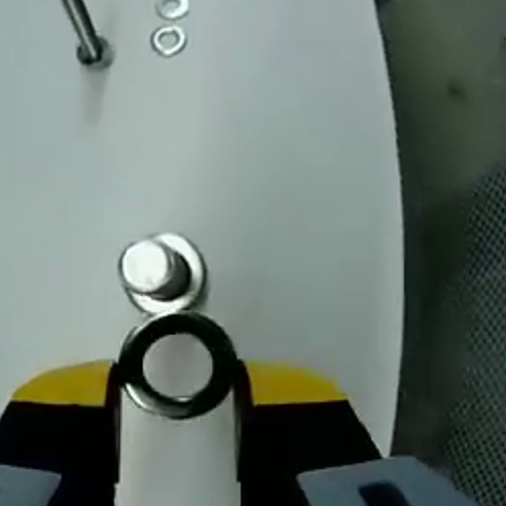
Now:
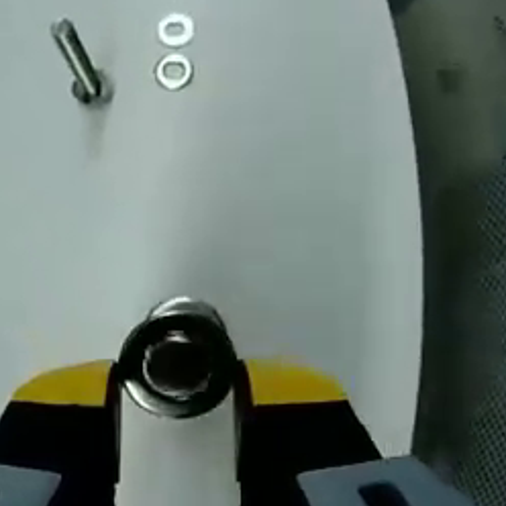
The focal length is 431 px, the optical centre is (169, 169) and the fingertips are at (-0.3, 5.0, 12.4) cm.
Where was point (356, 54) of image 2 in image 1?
[338, 32]
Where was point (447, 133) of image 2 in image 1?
[428, 123]
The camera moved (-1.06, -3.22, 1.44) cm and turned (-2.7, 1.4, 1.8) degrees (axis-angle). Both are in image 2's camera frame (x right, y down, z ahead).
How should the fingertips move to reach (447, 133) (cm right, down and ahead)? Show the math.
Same point in image 1: (428, 123)
Lens distortion: too large to triangulate
Estimated depth ≈ 20.5 cm
Right of the camera ≈ 15.6 cm
Down from the camera ≈ -2.0 cm
Offset = (right, down, depth) − fingertips = (15.6, -2.0, 20.5) − (-0.3, 5.0, 12.4) = (15.9, -7.0, 8.1) cm
Between the fingers? no
